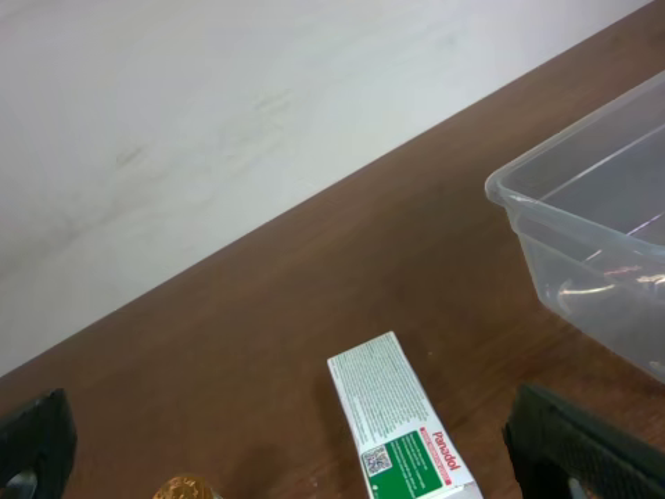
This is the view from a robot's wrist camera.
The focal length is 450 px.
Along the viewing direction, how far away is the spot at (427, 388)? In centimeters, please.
30.3 cm.

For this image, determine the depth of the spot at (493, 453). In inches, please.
9.9 in.

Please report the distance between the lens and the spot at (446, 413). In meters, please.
0.283 m.

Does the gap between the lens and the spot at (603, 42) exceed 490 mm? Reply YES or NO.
YES.

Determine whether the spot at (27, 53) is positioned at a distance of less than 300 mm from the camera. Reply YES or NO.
NO.

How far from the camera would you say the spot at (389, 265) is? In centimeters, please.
43.2 cm.

